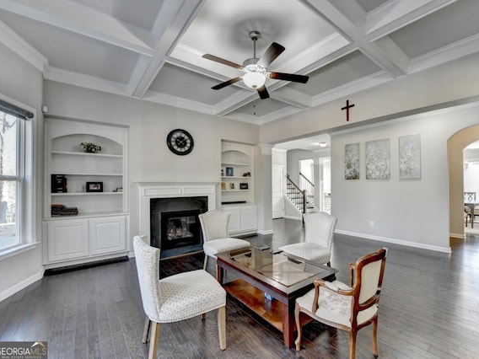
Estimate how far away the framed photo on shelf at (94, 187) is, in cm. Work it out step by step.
Opposite edges: (85, 187), (103, 187)
Physical span ~ 32.5 cm
Apparent span = 103 - 85 = 18 px
Focal length ~ 240 px
Distance = focal length * physical span / apparent span = 240 * 32.5 / 18 = 433.3 cm
